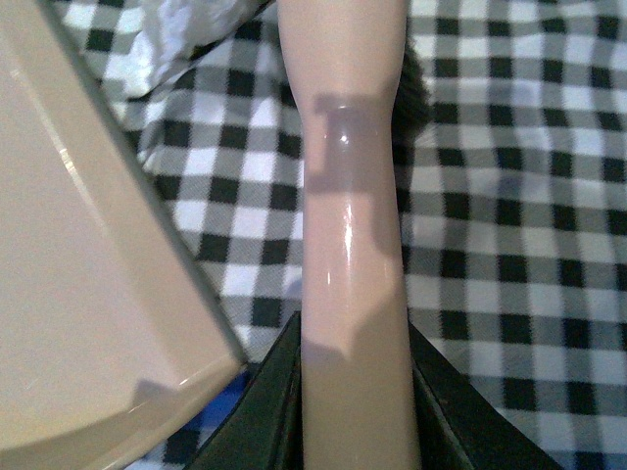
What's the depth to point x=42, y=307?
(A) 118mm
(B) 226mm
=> A
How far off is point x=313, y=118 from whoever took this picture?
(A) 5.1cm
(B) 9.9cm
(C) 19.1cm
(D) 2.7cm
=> B
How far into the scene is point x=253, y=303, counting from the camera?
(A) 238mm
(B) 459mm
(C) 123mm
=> C
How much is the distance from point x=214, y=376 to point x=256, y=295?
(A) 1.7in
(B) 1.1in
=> B
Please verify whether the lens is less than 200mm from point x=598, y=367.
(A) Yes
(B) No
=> A
